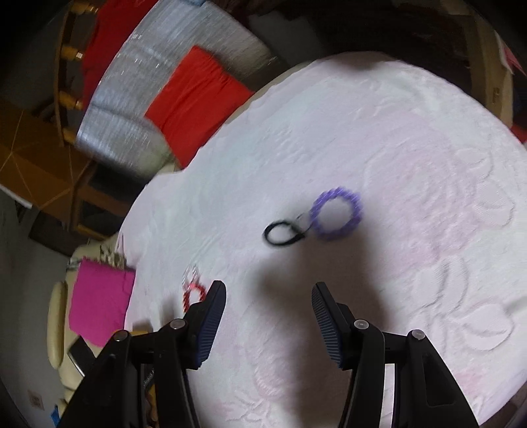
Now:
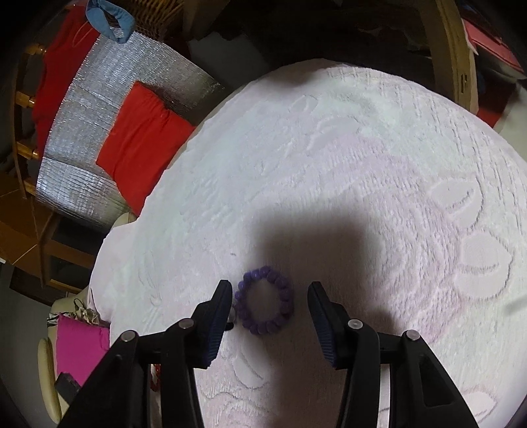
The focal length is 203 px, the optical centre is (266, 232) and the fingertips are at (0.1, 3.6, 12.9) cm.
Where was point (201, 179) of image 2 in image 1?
[272, 130]
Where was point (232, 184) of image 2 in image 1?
[308, 133]
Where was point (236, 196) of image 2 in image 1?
[313, 141]
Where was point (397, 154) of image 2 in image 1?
[437, 128]
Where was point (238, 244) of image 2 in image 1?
[315, 174]
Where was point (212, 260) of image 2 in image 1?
[287, 187]
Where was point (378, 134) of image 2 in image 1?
[425, 113]
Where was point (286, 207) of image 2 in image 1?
[358, 149]
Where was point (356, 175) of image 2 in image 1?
[409, 136]
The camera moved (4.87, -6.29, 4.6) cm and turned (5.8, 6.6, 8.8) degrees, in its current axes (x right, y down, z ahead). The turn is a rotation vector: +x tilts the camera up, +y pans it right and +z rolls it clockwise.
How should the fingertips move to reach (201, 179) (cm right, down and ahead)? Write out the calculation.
Match in image 1: (272, 130)
Lens distortion: too large to triangulate
Depth by eye ≈ 29.3 cm
Right of the camera ≈ -10.0 cm
Down from the camera ≈ -8.0 cm
Offset = (right, down, depth) − fingertips = (-10.0, -8.0, 29.3) − (0.1, 3.6, 12.9) = (-10.1, -11.6, 16.4) cm
Between the fingers? no
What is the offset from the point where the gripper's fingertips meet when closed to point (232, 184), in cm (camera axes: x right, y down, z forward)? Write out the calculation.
Match in image 1: (308, 133)
Lens distortion: too large to triangulate
Depth by eye ≈ 23.2 cm
Right of the camera ≈ -4.0 cm
Down from the camera ≈ -5.6 cm
Offset = (right, down, depth) − fingertips = (-4.0, -5.6, 23.2) − (0.1, 3.6, 12.9) = (-4.1, -9.2, 10.3) cm
Between the fingers? no
